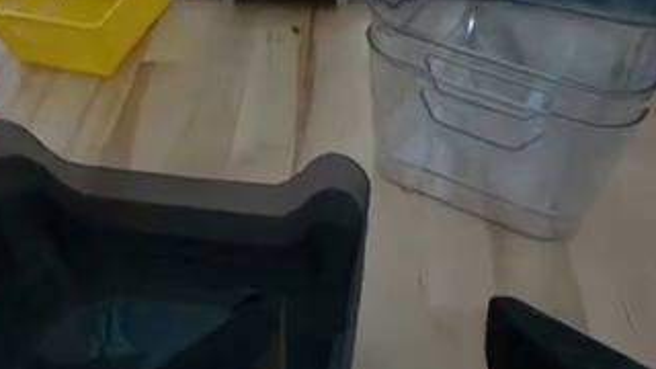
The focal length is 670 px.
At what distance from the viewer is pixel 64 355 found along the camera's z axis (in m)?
0.360

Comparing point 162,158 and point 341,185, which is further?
point 162,158

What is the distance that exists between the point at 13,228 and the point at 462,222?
0.897 feet

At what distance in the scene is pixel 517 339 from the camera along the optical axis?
0.296ft

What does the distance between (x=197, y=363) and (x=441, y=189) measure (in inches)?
15.29

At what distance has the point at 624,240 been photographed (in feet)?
1.430

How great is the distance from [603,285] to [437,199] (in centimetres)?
12.1

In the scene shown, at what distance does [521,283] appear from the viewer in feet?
1.343

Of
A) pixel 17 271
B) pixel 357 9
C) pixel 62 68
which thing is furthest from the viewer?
pixel 357 9

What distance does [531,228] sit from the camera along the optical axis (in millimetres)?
436

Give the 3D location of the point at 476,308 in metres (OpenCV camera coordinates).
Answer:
(0.089, 0.075, 0.396)

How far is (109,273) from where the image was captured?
0.380 metres

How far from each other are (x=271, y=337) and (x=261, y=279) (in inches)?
11.16

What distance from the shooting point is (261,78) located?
1.819 ft

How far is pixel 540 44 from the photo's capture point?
14.03 inches

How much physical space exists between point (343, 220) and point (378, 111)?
13.7 centimetres

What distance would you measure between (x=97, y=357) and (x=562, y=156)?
11.39 inches

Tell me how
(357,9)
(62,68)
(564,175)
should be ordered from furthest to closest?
(357,9) > (62,68) > (564,175)

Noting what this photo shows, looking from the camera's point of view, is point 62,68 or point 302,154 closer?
point 302,154

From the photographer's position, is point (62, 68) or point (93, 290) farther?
point (62, 68)

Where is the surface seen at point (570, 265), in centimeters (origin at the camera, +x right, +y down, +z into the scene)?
(15.6, 5.2, 42.1)

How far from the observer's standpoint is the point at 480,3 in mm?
362

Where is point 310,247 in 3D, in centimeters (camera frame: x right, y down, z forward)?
(-0.9, 3.3, 34.4)
